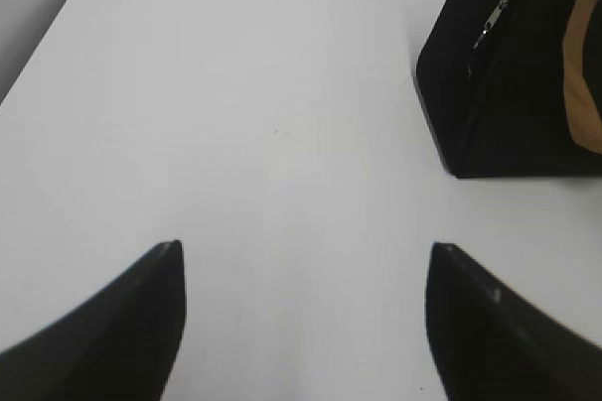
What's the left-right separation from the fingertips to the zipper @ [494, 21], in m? 0.145 right
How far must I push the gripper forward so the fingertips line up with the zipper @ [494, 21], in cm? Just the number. 27.7
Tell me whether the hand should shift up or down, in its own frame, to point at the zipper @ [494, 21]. up
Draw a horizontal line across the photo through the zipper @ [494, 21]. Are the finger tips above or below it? below
